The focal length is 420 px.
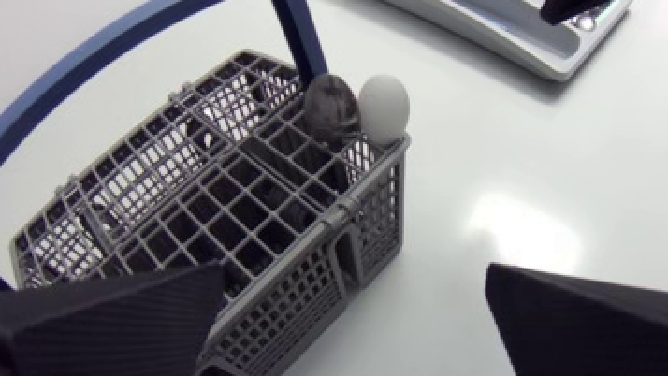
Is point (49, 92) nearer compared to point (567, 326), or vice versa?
point (567, 326)

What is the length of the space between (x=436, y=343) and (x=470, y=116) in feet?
0.703

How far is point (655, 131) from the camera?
0.339 m

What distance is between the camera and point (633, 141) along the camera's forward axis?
337mm

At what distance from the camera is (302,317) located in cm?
23.9

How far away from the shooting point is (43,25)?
1.501ft

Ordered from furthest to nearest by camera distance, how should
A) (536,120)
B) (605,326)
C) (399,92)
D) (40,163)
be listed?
1. (40,163)
2. (536,120)
3. (399,92)
4. (605,326)

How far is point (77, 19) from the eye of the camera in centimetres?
49.5

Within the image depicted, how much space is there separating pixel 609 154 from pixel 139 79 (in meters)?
0.540

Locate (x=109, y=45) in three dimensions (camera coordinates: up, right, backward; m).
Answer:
(0.052, -0.085, -0.138)

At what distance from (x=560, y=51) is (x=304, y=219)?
37.2cm

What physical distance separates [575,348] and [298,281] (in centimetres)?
15.5

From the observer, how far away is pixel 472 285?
288 millimetres

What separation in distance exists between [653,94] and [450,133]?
25.8cm

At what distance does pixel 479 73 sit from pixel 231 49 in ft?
0.973

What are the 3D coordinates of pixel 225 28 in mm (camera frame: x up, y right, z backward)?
(210, -147, -526)

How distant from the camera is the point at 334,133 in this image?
218mm

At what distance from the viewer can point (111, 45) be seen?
0.138 meters

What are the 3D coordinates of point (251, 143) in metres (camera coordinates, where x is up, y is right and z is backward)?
(0.025, -0.046, -0.233)

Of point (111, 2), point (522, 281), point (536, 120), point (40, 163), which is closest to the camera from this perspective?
point (522, 281)

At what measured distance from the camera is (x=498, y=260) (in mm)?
295

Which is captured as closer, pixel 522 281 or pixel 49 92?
pixel 522 281

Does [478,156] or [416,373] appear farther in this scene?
[478,156]
